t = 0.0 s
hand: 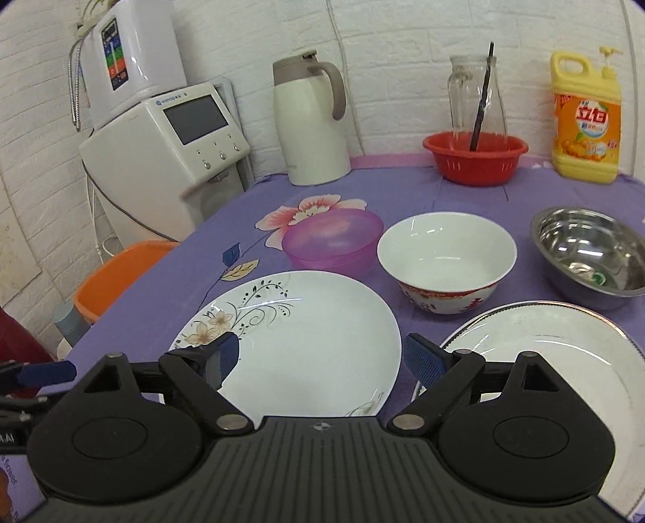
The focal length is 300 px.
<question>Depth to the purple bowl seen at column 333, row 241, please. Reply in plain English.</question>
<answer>The depth at the purple bowl seen at column 333, row 241 is 333 millimetres.</answer>
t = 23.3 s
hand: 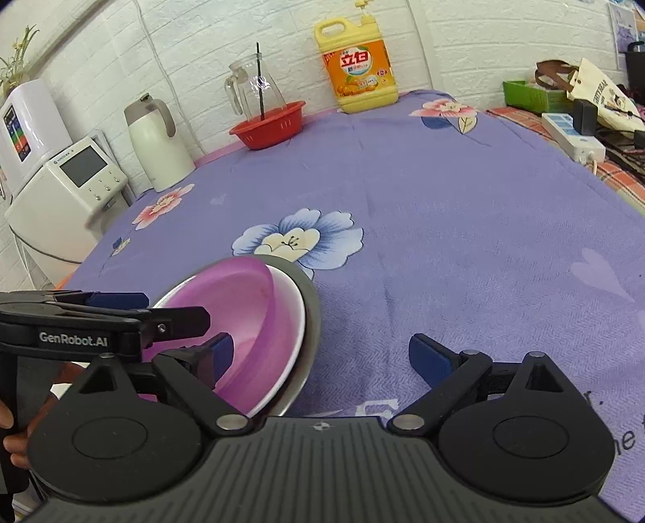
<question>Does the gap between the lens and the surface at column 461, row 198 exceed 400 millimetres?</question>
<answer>No</answer>
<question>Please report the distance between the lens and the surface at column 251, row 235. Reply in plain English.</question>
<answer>The surface at column 251, row 235 appears at a camera distance of 316 millimetres.</answer>
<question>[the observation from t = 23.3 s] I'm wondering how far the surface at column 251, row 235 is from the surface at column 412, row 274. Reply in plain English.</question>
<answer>A straight line from the surface at column 412, row 274 to the surface at column 251, row 235 would be 185 millimetres long.</answer>
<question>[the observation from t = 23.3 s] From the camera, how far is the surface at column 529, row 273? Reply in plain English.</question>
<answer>The estimated depth of the surface at column 529, row 273 from the camera is 159 millimetres.</answer>
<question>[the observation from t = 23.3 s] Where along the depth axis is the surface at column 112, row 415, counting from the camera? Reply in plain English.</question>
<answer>The surface at column 112, row 415 sits 48 millimetres from the camera.</answer>
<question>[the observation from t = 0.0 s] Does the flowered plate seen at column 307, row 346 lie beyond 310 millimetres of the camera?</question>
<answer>No</answer>
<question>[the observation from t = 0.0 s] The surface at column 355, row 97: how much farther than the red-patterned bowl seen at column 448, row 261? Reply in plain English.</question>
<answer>The additional distance from the camera to the surface at column 355, row 97, beyond the red-patterned bowl seen at column 448, row 261, is 305 millimetres.</answer>
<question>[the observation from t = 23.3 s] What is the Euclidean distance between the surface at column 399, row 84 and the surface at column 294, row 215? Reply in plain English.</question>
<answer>As the crow flies, the surface at column 399, row 84 to the surface at column 294, row 215 is 590 millimetres.</answer>
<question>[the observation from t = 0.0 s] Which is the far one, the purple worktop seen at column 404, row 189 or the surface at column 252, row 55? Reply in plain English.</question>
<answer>Of the purple worktop seen at column 404, row 189 and the surface at column 252, row 55, the more remote from the camera is the surface at column 252, row 55.</answer>
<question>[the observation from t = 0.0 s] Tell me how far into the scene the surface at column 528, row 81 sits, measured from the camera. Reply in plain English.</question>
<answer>The surface at column 528, row 81 is at a depth of 402 millimetres.</answer>
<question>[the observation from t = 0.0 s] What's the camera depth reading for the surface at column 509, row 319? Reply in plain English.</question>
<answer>The depth of the surface at column 509, row 319 is 174 millimetres.</answer>
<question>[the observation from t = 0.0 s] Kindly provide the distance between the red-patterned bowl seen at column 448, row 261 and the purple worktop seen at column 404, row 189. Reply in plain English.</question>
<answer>The red-patterned bowl seen at column 448, row 261 and the purple worktop seen at column 404, row 189 are 228 millimetres apart.</answer>
